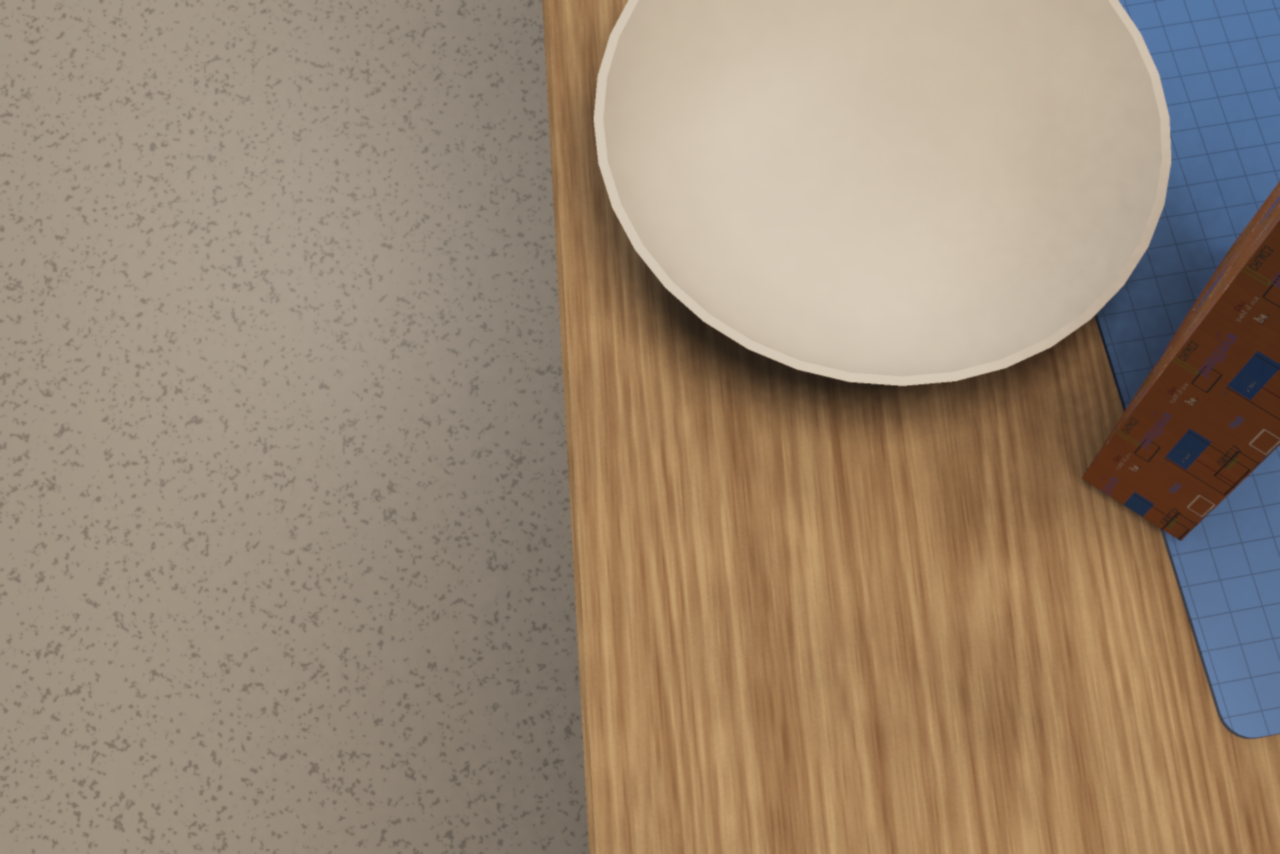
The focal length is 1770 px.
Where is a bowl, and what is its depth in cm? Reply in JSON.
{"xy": [885, 172], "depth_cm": 60.4}
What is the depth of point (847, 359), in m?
0.559
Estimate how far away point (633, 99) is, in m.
0.587
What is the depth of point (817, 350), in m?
0.560
